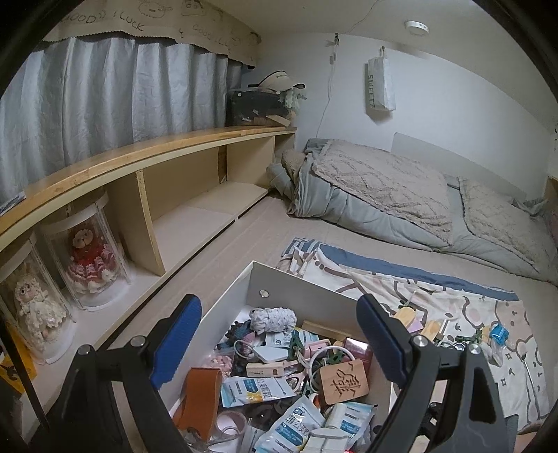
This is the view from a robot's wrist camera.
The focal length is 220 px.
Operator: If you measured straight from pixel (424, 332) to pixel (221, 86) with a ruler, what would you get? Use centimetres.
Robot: 121.7 centimetres
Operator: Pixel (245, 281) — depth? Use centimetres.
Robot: 35.9 centimetres
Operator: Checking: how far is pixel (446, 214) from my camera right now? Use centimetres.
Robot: 70.6 centimetres
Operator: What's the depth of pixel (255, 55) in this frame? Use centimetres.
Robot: 91.3 centimetres
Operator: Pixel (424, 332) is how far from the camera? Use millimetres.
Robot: 367 millimetres
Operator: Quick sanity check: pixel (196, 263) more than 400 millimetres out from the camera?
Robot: yes
